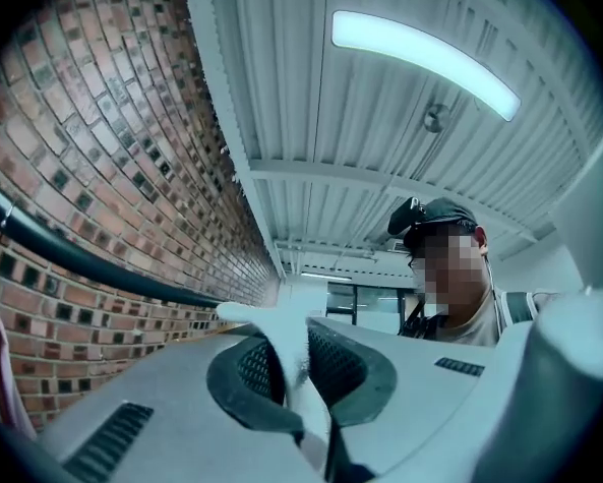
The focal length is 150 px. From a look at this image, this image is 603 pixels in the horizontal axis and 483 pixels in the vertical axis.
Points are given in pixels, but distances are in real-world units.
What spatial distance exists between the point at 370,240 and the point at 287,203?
1.651 metres

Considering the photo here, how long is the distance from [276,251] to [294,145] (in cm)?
197.7

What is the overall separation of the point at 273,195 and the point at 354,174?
3.473 ft

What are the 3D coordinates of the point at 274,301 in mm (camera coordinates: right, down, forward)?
(-641, 1422, 3446)

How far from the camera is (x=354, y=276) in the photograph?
14.682ft

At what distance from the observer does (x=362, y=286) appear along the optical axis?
450.4cm

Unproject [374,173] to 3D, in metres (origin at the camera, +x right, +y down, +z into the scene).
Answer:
(0.760, -0.704, 1.443)

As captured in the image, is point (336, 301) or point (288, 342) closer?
point (288, 342)

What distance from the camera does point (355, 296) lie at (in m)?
4.324

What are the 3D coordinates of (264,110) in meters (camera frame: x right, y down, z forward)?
(-0.289, -1.087, 1.022)

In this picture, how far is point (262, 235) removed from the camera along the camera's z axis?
204.9cm

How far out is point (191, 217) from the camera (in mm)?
691

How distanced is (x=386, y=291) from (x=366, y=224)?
3380 millimetres

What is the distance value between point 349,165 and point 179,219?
1.522m

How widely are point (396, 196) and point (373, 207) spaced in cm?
32.8

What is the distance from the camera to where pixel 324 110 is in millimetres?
988

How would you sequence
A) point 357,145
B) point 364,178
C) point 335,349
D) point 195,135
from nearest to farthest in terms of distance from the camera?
point 335,349 < point 195,135 < point 357,145 < point 364,178

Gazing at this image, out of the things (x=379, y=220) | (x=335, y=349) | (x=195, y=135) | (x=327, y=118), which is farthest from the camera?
(x=379, y=220)

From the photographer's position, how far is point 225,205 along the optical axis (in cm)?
101.4

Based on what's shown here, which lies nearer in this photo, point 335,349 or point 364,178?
point 335,349

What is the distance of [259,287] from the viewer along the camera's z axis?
2.175 m

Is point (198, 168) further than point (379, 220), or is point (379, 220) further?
point (379, 220)

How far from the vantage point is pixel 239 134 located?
101.5 centimetres
